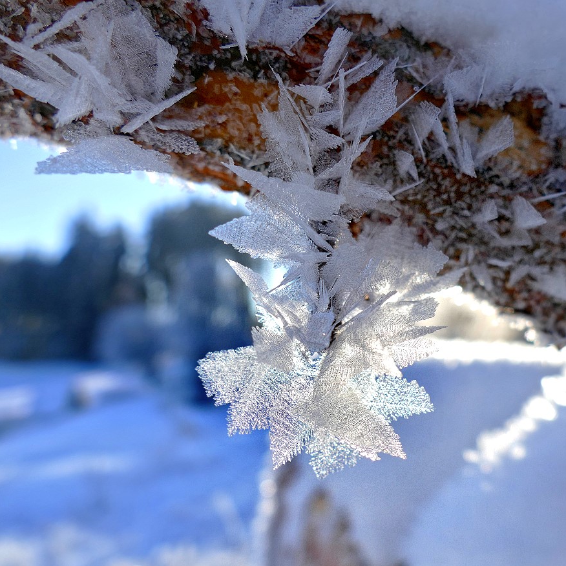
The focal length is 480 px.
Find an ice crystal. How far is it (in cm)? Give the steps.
Location: (327, 281)
Opposite edges: (321, 475), (340, 29)
Size in the image = √((340 - 321)² + (475 - 29)²) = 446 px
Actual size ≈ 6.5 cm
Depth = focal length × actual size / size in the image = 480 × 6.5 / 446 = 7.0 cm
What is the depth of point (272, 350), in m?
0.068
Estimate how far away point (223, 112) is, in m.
0.070
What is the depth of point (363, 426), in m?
0.069
